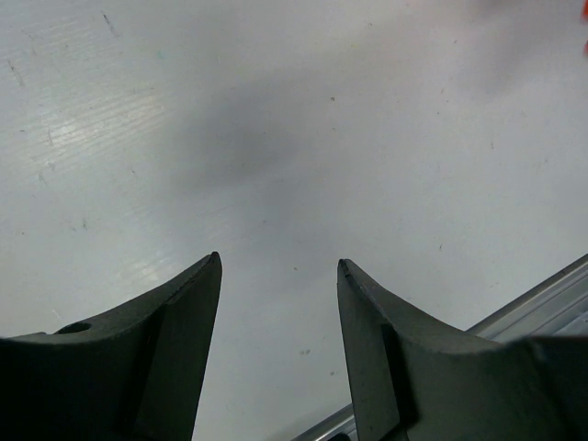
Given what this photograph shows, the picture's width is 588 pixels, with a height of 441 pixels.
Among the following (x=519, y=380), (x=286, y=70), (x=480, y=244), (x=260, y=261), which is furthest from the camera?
(x=480, y=244)

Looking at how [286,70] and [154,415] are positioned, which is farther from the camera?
[286,70]

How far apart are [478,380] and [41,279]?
11.36 inches

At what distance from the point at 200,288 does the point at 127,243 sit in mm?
171

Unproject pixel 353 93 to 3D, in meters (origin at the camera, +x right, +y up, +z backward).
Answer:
(0.049, 0.104, -0.288)

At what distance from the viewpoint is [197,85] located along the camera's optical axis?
0.828 ft

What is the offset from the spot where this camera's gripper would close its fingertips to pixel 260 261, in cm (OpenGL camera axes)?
(-2.1, -1.4, -14.9)

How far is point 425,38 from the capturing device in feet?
0.969

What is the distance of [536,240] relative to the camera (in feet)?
1.274

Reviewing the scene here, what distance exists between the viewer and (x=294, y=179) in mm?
290

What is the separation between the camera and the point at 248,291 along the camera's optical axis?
0.301 meters

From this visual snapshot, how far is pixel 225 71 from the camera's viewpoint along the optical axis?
25.6 centimetres

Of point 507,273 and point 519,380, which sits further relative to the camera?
point 507,273

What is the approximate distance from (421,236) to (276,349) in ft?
0.561

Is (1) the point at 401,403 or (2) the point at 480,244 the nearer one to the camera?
(1) the point at 401,403

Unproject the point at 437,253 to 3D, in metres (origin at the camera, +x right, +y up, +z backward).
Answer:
(0.142, -0.030, -0.352)

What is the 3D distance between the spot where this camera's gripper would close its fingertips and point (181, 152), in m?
0.150

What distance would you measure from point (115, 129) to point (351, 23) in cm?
19.1

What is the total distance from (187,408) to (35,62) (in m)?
0.232

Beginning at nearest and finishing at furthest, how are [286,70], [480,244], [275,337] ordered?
[286,70] → [275,337] → [480,244]

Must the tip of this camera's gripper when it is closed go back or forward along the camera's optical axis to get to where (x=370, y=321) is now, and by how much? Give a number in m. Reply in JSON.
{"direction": "back", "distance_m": 0.061}

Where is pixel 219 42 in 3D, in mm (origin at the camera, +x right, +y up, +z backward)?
(-51, 126, -250)

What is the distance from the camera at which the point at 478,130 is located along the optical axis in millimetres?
333

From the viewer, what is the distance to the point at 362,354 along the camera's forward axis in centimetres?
9.9

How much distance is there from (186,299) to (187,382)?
27 mm

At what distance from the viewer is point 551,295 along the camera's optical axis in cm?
41.4

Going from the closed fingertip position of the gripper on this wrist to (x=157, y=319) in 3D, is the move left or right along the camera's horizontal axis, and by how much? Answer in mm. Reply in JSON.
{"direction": "left", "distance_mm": 26}
